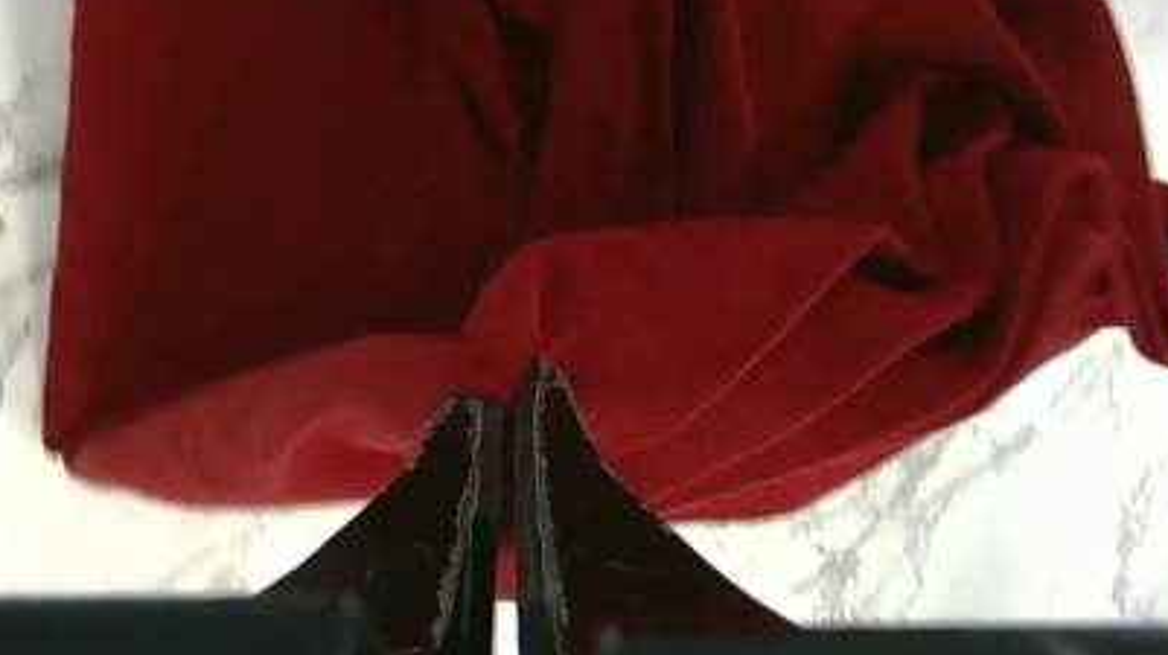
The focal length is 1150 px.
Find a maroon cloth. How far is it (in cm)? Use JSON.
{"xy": [549, 10], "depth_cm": 27.7}
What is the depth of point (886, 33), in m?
0.222
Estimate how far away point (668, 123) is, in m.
0.291
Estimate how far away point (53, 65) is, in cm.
24.8
